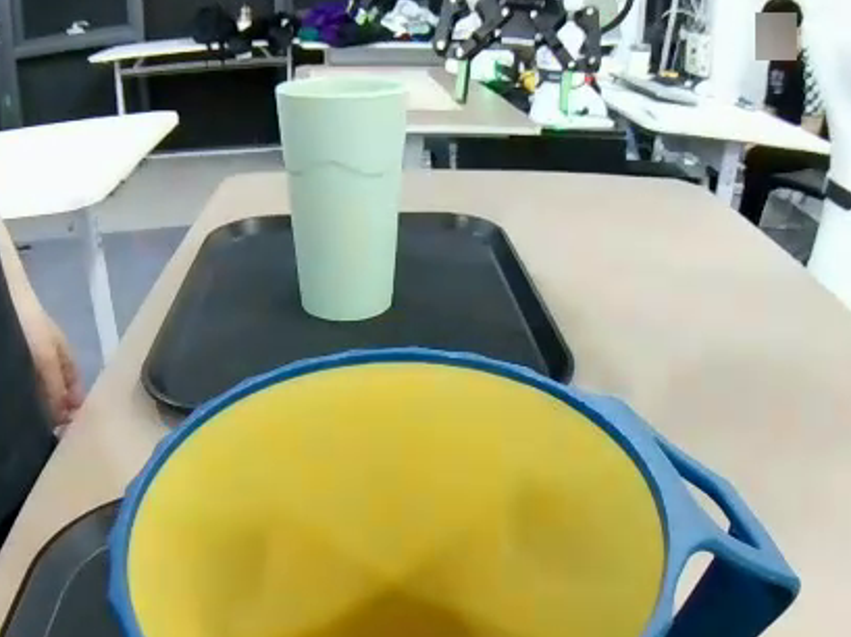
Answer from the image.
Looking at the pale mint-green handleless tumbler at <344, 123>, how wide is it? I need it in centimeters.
7.2 centimeters
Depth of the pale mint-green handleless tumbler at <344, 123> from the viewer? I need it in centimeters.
44.3 centimeters
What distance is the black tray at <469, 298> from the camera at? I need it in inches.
22.0 inches
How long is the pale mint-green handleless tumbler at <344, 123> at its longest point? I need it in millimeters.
172 millimeters
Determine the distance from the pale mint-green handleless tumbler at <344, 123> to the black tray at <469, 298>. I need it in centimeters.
17.2 centimeters
